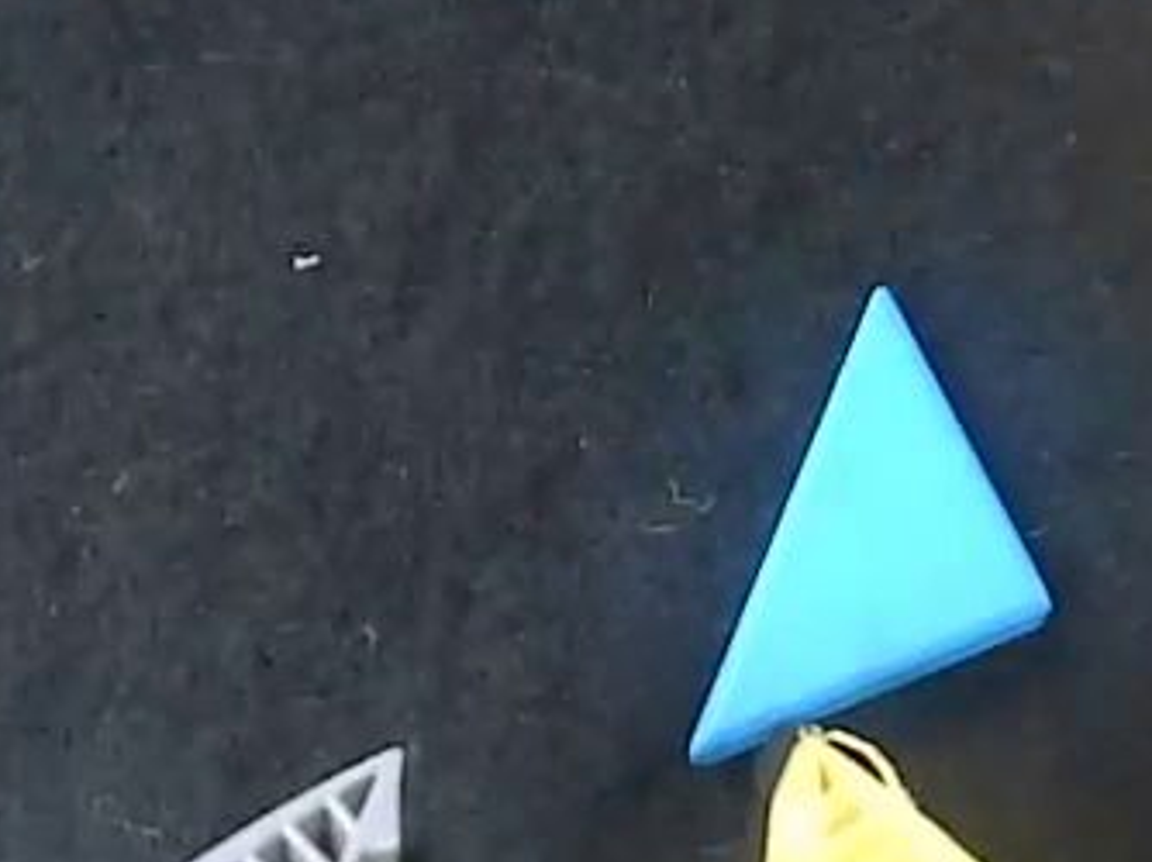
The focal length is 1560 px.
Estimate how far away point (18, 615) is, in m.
0.165
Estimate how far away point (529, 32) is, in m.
0.166
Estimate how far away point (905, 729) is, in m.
0.142
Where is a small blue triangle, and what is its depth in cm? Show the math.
Position in the image: (870, 546)
Edge pixels: (776, 519), (1039, 625)
Apparent span = √((1039 − 776)² + (625 − 519)²) = 284 px
Actual span ≈ 2.4 cm
Depth = focal length × actual span / apparent span = 1560 × 2.4 / 284 = 13.2 cm
